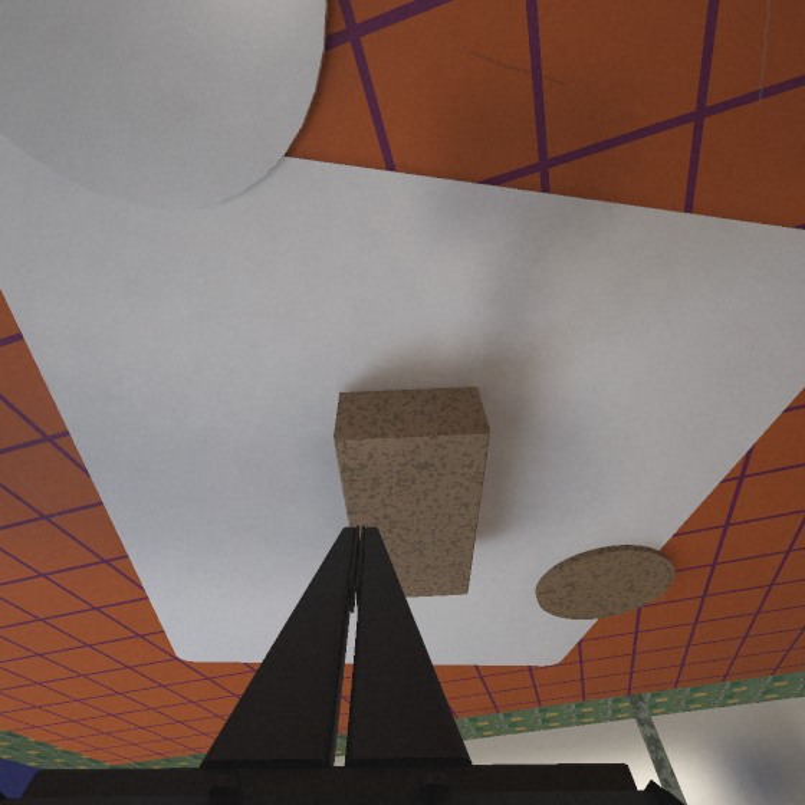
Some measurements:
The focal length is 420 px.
[request] Which is nearer the gripper, pixel <618, 549> or the box at <416, 479>?
[reply] box at <416, 479>
[request] How far apart sideways are the gripper tips and the coaster at <604, 582>, and in what direction? Report lengths in cm. Positive means left.
[reply] -14.7
[request] Relative to the gripper's current aim, how far over and up or down is pixel <243, 329>? Report lengths in cm. Count left and down as positive.
[reply] (+4.6, -4.9)
[request] Give the two-axis move, ignoring depth, that centers the gripper on pixel <522, 62>. Report lengths in cm. Count left and down as positive.
[reply] (-4.6, -12.6)
[request] Along the approach vector, what's the offset from the TCP to the coaster at <604, 582>? Report lengths in cm.
[reply] 9.0
[request] How far from the camera would you say pixel <243, 329> is? Report lengths in cm.
[reply] 15.7
